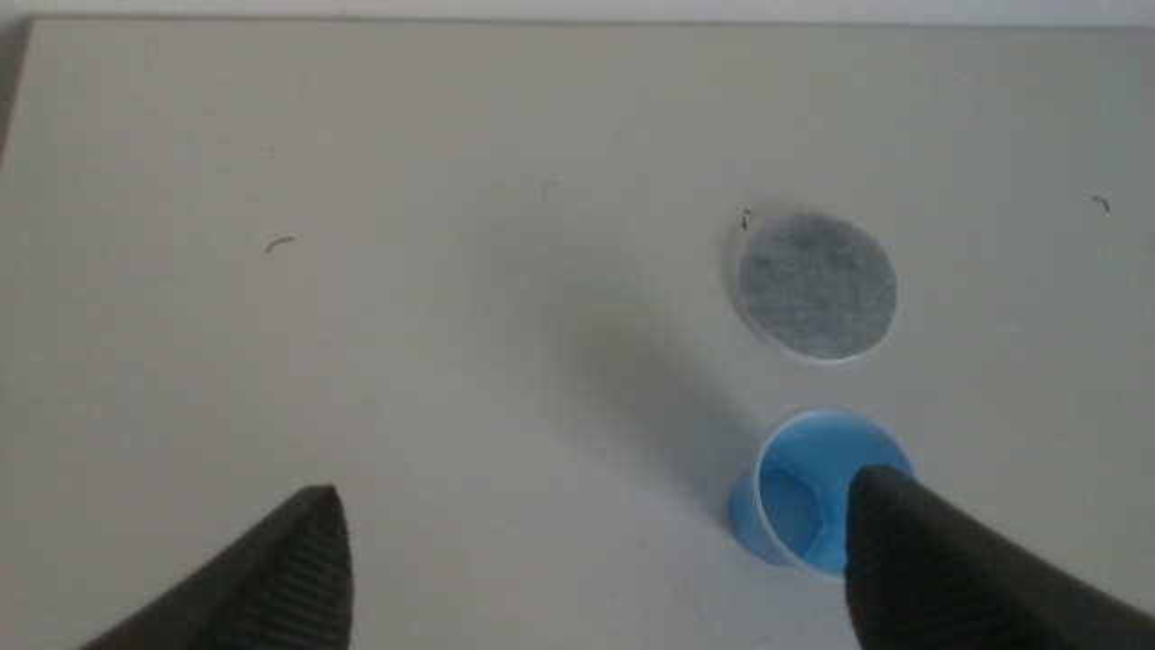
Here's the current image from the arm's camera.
I'd like to know the distance between the cup near (x=822, y=515) and the mat near (x=814, y=286). (Unit: centimetres)

Approximately 12.9 cm

Determine whether the mat is wider than 4 cm.

Yes

